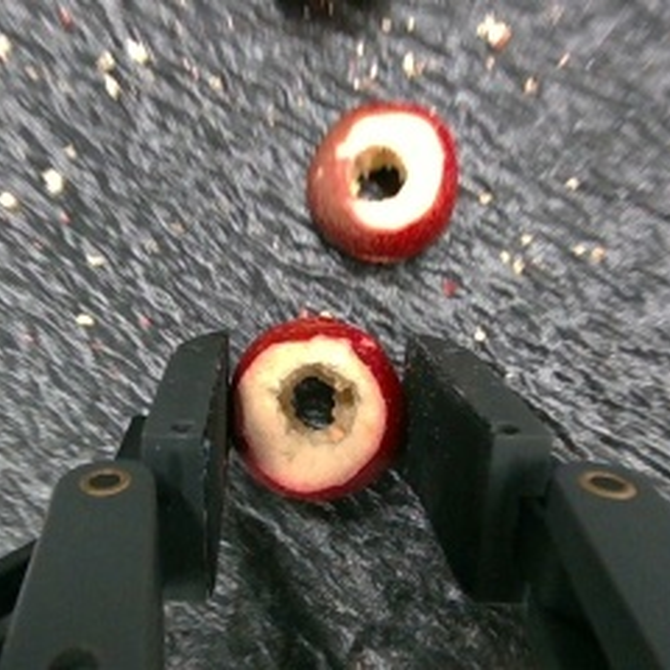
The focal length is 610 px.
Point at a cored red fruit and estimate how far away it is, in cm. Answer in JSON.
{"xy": [341, 383], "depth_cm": 9.1}
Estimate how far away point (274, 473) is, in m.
0.091
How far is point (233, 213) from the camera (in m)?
0.132
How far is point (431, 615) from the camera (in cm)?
11.1
